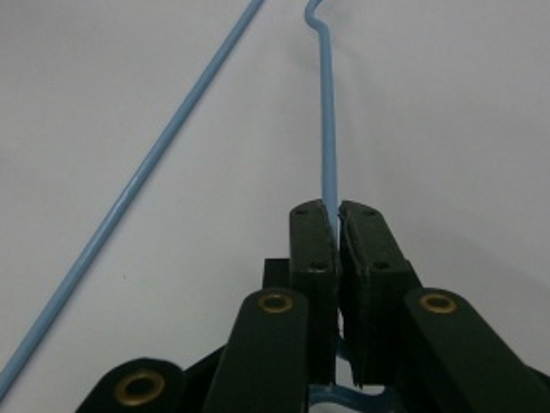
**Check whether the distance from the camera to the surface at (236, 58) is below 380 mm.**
yes

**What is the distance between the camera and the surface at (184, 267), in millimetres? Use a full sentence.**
From the viewpoint of this photo, the surface at (184, 267) is 151 mm away.

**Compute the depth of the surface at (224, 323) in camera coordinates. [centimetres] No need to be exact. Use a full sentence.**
The surface at (224, 323) sits 14 cm from the camera.

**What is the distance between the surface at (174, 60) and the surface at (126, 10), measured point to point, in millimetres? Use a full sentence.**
From the surface at (174, 60) to the surface at (126, 10) it is 41 mm.

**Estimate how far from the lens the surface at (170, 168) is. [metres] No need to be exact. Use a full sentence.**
Relative to the camera, the surface at (170, 168) sits at a depth of 0.17 m.

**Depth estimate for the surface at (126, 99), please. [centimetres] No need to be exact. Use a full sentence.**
In this image, the depth of the surface at (126, 99) is roughly 18 cm.

